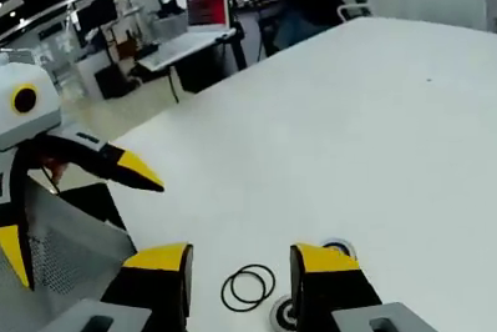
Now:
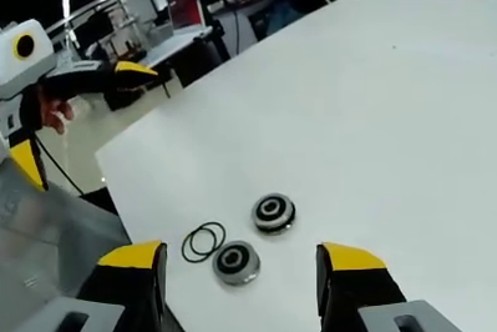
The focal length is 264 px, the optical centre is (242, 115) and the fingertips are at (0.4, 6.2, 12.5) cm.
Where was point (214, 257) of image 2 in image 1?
[271, 310]
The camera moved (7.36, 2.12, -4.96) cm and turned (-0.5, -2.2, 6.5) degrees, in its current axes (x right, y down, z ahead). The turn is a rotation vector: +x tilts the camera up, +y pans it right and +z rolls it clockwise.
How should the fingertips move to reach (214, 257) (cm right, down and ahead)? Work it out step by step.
In image 1: (271, 310)
Lens distortion: too large to triangulate
Estimated depth: about 22.1 cm
Right of the camera: about -2.6 cm
Down from the camera: about 13.3 cm
Offset = (right, down, depth) - fingertips = (-2.6, 13.3, 22.1) - (0.4, 6.2, 12.5) = (-3.0, 7.1, 9.6) cm
Between the fingers? no
